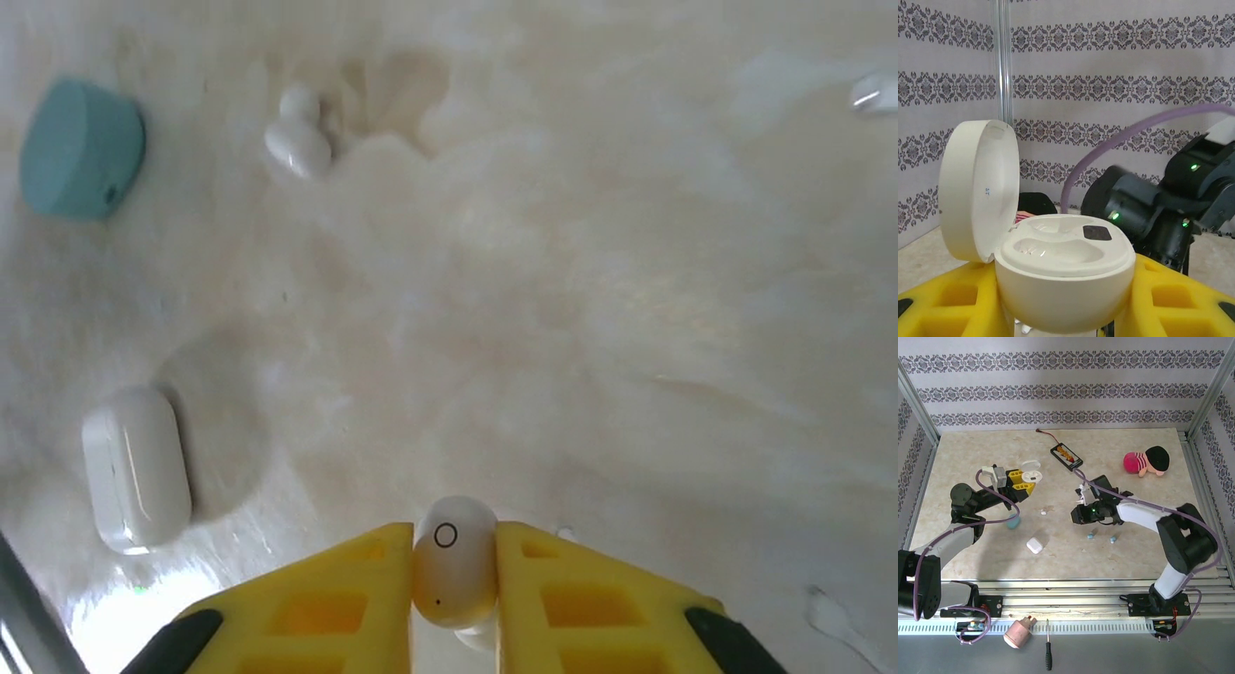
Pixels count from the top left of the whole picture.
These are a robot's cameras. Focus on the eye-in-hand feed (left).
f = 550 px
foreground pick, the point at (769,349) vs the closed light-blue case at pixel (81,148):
the point at (769,349)
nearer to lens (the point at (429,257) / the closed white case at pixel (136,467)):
the point at (429,257)
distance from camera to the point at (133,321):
227 millimeters
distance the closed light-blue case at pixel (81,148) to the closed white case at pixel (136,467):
118 millimeters
